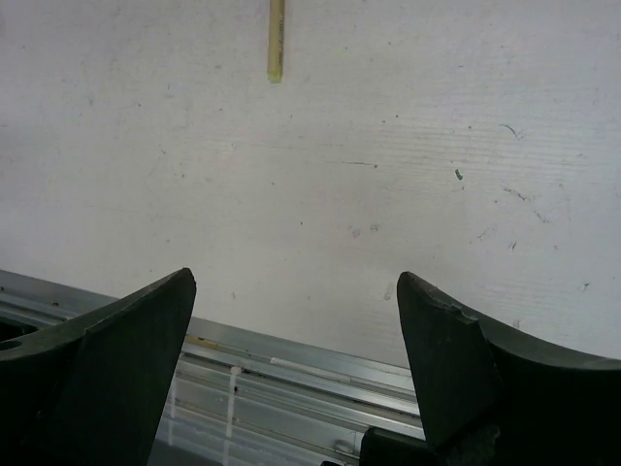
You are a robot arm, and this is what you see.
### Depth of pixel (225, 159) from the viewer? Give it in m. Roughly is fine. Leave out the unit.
0.35

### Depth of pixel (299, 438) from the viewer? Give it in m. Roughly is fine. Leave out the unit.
0.34

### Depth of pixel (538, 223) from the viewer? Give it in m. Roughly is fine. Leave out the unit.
0.26

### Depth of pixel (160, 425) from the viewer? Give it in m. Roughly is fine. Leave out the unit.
0.39

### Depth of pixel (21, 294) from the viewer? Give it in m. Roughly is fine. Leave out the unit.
0.46

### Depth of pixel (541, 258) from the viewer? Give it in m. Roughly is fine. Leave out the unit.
0.26

